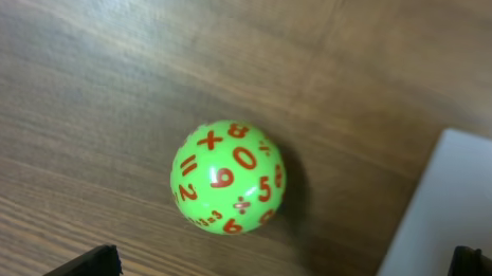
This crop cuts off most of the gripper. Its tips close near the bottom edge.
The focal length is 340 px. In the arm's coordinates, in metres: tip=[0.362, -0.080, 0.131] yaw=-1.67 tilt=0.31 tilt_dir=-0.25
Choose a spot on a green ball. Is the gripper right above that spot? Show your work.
Green ball: at (228, 173)
Spot straight below the gripper: (277, 177)
Error right in the picture ≈ -0.025 m
Error up in the picture ≈ 0.005 m
Picture right, in the arm's axes = (cos(yaw), sin(yaw)) = (cos(-1.67), sin(-1.67)) = (-0.099, -0.995)
Picture up, in the arm's axes = (-sin(yaw), cos(yaw)) = (0.995, -0.099)
Move = error right × picture right + error up × picture up = -0.025 × (-0.099, -0.995) + 0.005 × (0.995, -0.099) = (0.007, 0.024) m
Goal = tip + move = (0.362, -0.080) + (0.007, 0.024) = (0.369, -0.056) m
Distance to move = √(0.007² + 0.024²) = 0.025 m
Lined up (within 0.02 m)? 0.025 ≥ 0.02, so no
